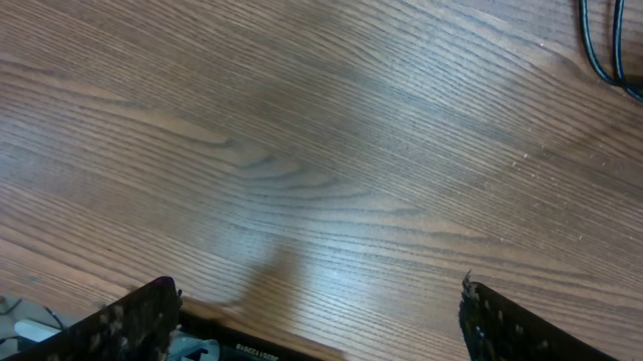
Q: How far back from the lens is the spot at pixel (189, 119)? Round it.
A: 29 cm
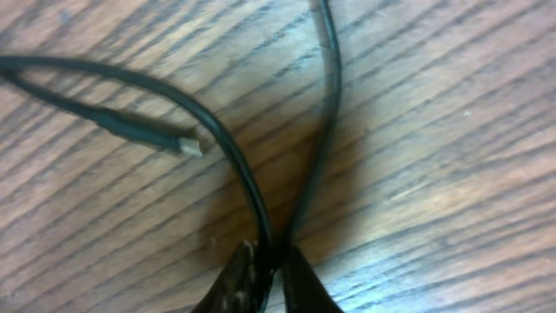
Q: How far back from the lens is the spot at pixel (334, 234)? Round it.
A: 10 cm
